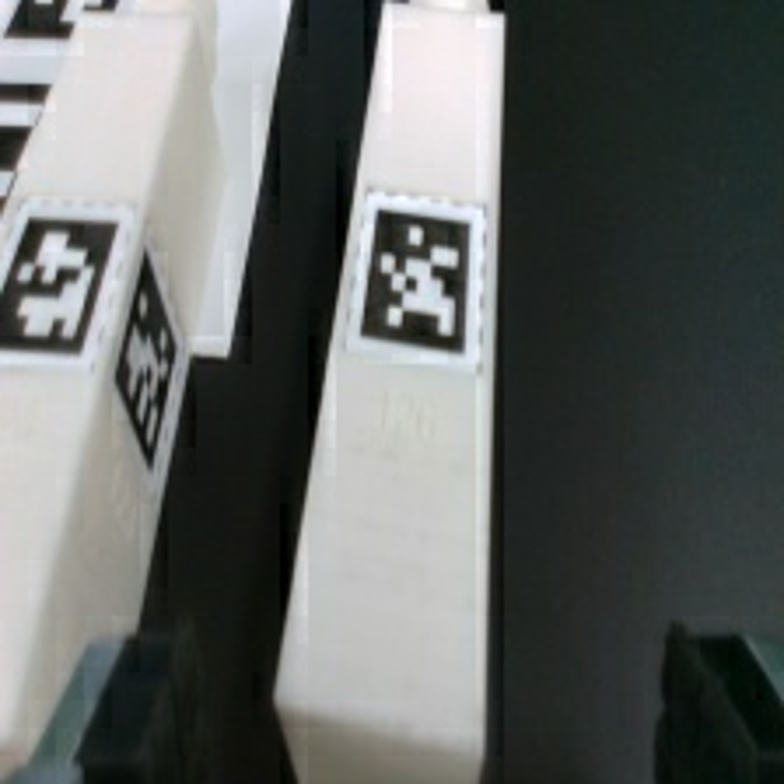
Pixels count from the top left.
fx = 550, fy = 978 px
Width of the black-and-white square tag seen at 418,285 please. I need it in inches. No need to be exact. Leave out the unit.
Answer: 1
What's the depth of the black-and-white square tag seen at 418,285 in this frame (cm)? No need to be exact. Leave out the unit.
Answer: 11
